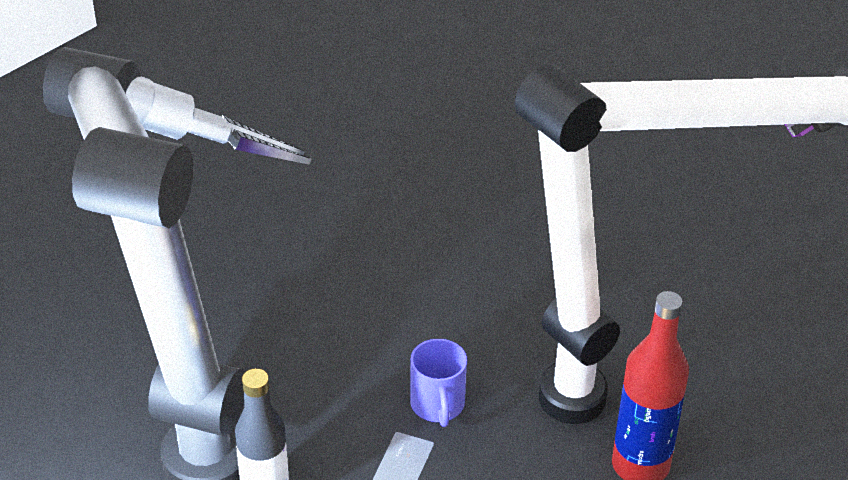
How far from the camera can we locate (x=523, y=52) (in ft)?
8.73

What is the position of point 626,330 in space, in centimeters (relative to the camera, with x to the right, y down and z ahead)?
(28.6, 12.8, 218.7)

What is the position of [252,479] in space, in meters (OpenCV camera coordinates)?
(-0.209, 0.292, 1.892)

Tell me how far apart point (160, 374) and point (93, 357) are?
287 millimetres

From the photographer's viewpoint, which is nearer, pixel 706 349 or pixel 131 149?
pixel 131 149

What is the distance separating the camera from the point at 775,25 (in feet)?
8.95

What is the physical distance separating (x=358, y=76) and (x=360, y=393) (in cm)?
70.1

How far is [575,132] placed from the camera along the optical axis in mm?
1667

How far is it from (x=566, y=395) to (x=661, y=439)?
0.17 m

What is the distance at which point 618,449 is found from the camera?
197.6 centimetres

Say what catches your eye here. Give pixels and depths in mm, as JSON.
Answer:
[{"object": "mug", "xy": [438, 392], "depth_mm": 2021}]

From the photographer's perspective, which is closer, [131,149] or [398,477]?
[131,149]

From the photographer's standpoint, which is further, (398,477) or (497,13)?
(497,13)

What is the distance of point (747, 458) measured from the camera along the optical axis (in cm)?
202.4

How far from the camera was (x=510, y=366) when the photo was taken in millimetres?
2135

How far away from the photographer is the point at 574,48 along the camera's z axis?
267.0cm

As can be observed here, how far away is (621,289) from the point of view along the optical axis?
224.6cm

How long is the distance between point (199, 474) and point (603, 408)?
0.54 metres
